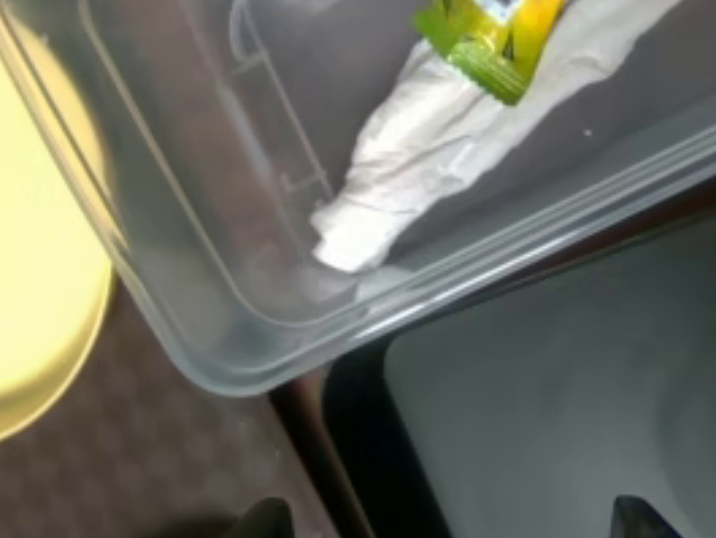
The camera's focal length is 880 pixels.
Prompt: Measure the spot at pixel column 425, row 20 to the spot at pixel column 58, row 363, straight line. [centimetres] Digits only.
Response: 19.8

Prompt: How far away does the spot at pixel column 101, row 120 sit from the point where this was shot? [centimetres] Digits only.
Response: 23.8

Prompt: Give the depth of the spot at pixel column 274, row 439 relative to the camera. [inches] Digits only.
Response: 13.2

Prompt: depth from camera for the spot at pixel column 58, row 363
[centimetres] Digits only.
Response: 35.1

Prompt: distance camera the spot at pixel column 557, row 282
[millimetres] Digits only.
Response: 294

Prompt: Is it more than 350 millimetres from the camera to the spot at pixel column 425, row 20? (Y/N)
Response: N

